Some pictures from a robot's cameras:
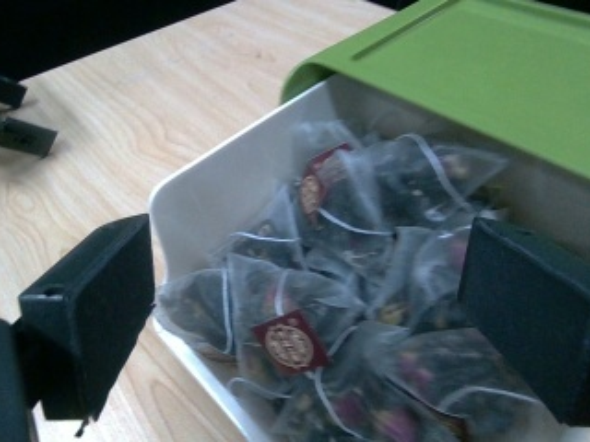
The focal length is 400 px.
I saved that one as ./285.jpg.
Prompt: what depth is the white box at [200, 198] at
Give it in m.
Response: 0.158

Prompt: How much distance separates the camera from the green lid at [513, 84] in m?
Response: 0.167

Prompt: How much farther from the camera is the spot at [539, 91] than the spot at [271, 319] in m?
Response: 0.037

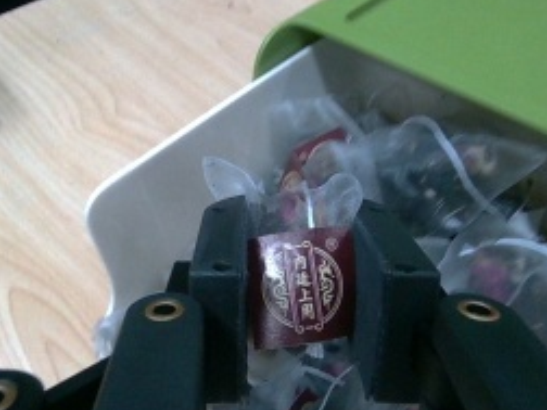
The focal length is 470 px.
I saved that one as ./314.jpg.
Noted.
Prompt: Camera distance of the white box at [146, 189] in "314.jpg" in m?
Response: 0.142

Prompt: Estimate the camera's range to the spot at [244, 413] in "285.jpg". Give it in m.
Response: 0.145

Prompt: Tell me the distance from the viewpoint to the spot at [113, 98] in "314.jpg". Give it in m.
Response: 0.338

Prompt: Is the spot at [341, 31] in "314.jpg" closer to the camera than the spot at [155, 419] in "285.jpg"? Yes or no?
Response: yes

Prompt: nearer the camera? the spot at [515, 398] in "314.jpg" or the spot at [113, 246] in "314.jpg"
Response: spot at [515, 398] in "314.jpg"

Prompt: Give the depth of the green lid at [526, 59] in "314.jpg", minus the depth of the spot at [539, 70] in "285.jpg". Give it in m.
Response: -0.026

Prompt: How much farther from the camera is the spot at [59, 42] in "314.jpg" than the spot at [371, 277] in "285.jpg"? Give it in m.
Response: 0.224

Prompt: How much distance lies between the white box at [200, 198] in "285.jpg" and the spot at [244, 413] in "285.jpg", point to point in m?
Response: 0.083

